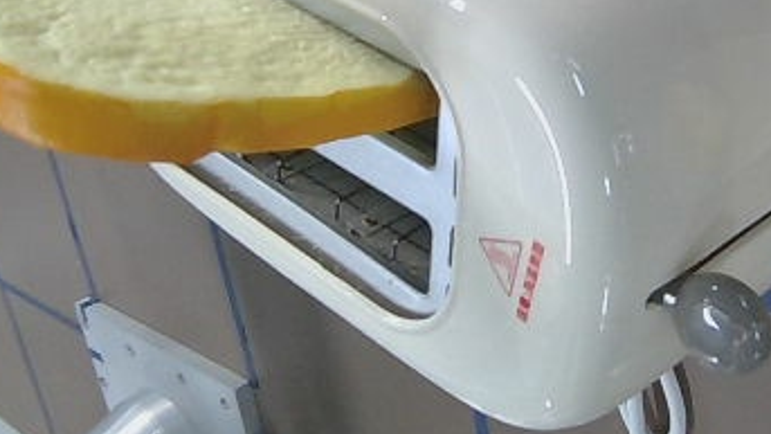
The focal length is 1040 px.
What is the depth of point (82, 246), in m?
0.922
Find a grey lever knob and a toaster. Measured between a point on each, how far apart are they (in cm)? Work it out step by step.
Grey lever knob: pixel (722, 320), depth ≈ 22.8 cm
Toaster: pixel (657, 16), depth ≈ 23.1 cm
Difference in the image plane ≈ 6.8 cm
Depth difference = 23.1 - 22.8 = 0.3 cm
Distance = √(difference in the image plane² + depth difference²) = √(6.8² + 0.3²) = 6.8 cm
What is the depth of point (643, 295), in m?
0.234
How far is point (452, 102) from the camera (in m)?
0.237
